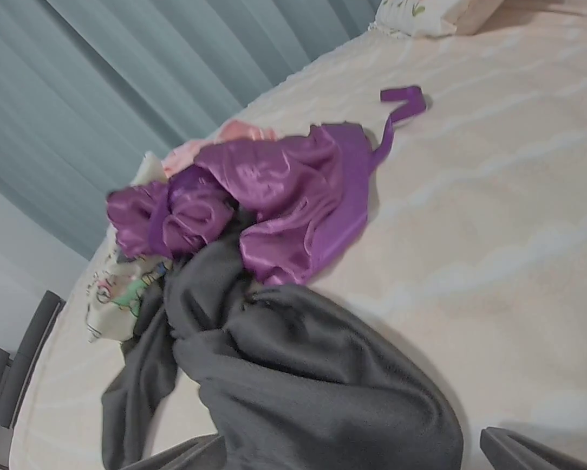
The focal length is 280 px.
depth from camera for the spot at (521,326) Approximately 8.9 cm.
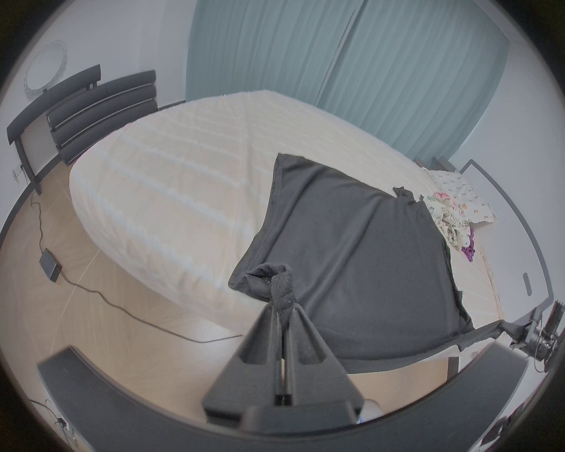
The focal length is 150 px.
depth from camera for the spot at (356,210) Approximately 29.8 cm.
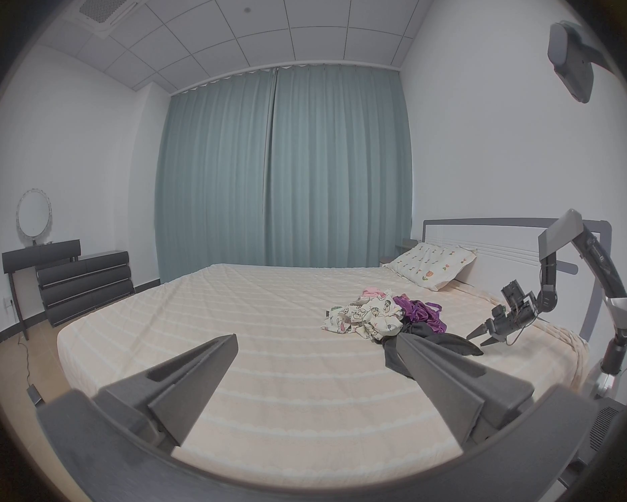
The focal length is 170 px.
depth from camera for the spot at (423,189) Approximately 150.8 cm.
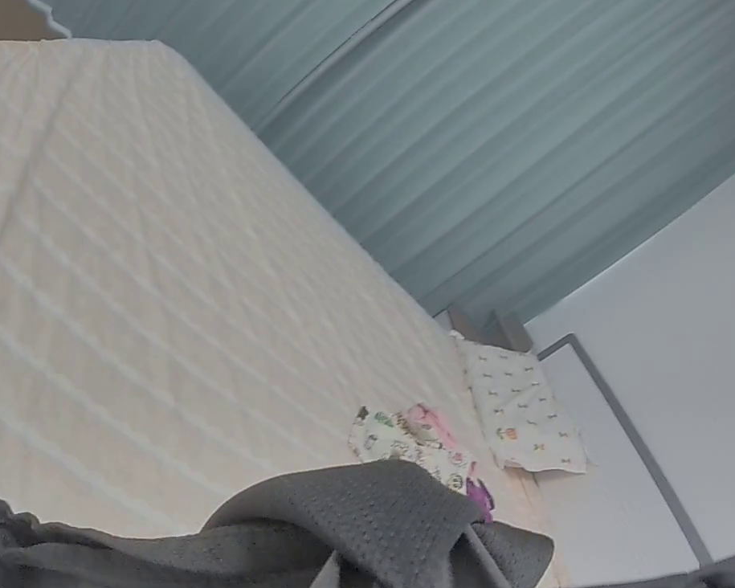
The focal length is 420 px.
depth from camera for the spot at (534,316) Approximately 217.2 cm.
